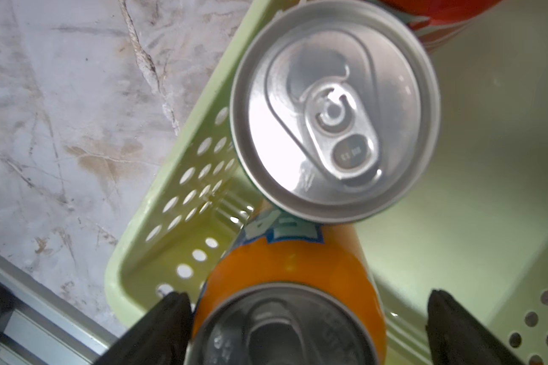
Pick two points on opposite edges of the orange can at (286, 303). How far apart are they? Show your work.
Actual span ≈ 5.3 cm
Opposite edges: (197, 303), (380, 303)
Span in the image = 380 - 197 = 183 px
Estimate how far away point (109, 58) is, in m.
0.202
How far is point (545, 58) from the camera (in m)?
0.175
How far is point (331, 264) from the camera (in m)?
0.085
